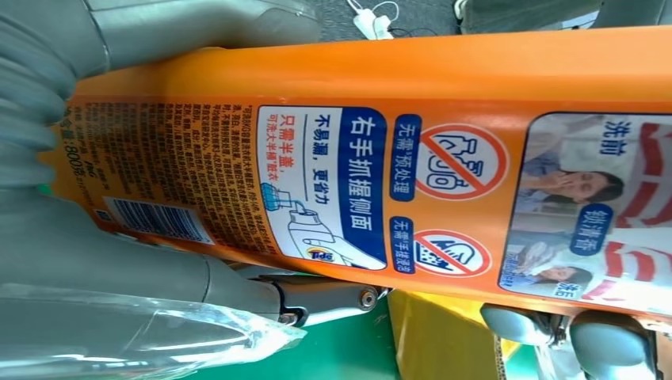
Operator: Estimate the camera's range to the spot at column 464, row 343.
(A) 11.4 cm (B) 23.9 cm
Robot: B
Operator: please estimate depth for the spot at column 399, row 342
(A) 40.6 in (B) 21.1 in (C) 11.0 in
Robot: C
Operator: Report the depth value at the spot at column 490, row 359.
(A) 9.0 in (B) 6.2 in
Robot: A
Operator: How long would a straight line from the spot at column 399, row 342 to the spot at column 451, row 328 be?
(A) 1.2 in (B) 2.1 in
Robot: B
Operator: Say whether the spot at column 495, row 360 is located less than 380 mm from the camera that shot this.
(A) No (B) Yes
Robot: B
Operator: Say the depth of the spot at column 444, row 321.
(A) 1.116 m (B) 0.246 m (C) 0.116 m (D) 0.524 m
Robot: B
